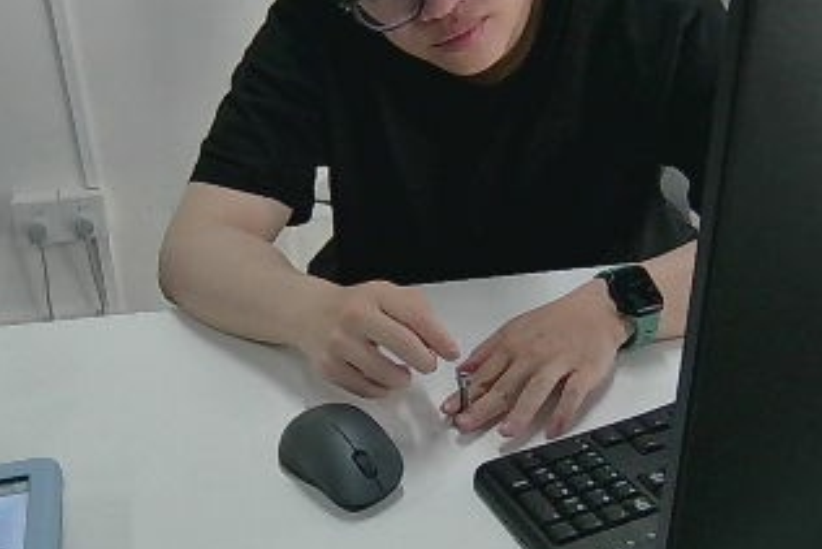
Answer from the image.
Based on the photo, the length of the mouse is estimated at 9 cm.
In this image, the depth of the keyboard near (576, 498) is roughly 78 cm.
The real-world width of the mouse is close to 6 cm.
